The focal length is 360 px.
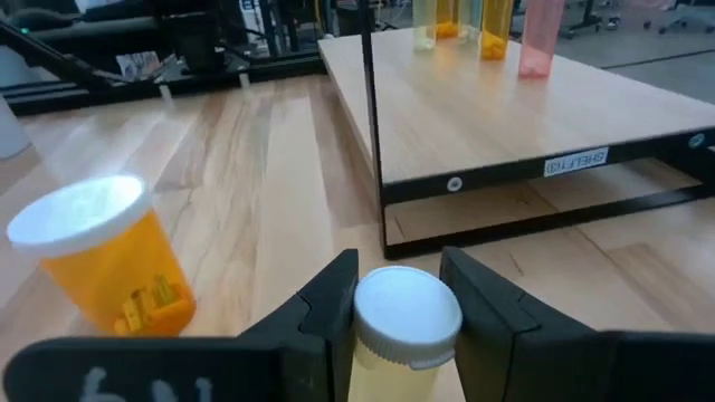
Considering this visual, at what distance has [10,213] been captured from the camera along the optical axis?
10.59 inches

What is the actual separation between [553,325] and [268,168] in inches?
10.24

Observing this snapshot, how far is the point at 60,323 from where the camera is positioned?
0.572 ft

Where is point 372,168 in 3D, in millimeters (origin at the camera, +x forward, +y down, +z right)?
(183, -16, 7)

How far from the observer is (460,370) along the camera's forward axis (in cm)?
8.8

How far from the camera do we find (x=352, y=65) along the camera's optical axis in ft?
1.174

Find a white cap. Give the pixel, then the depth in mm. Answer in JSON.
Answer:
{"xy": [408, 316], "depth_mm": 82}

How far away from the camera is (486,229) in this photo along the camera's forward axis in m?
0.202

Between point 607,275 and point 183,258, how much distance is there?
219mm

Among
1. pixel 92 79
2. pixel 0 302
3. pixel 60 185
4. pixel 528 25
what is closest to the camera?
pixel 0 302

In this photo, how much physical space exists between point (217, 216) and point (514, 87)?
227 mm

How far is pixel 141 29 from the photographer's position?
30.99 inches

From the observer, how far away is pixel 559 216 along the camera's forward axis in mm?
205

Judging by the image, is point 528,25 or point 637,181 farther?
point 528,25

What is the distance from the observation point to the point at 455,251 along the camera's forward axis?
10.3cm

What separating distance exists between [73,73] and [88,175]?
0.853ft

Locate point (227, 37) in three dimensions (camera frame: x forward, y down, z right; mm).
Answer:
(514, -233, -187)

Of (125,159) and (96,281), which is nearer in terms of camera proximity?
(96,281)
